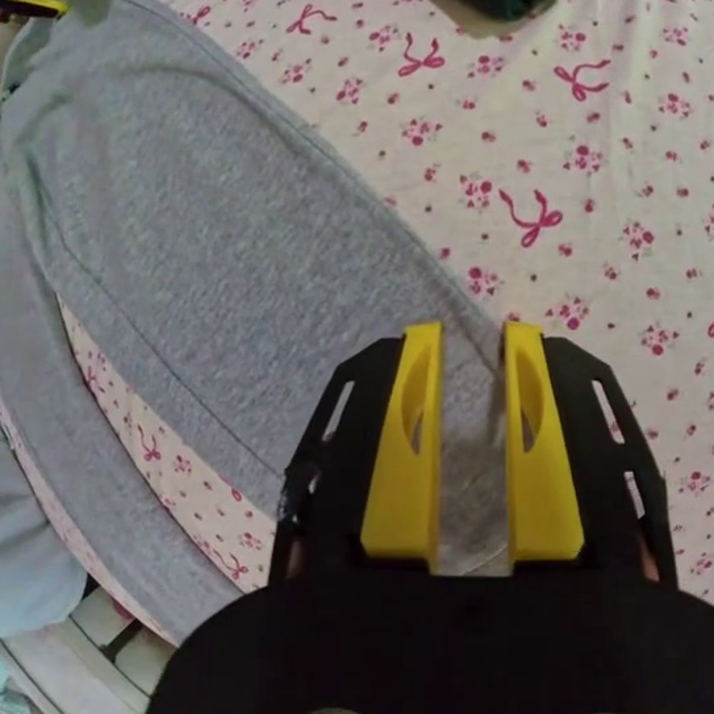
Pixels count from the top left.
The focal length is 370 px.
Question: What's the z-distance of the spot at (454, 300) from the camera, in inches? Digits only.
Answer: 7.3

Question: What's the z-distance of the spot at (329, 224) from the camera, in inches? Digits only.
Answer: 8.0

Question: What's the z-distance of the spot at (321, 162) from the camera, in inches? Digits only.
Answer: 7.9

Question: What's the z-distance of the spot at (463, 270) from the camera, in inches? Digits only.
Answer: 7.1

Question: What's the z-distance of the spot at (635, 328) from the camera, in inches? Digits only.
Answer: 6.0

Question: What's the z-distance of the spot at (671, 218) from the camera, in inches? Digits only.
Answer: 5.3

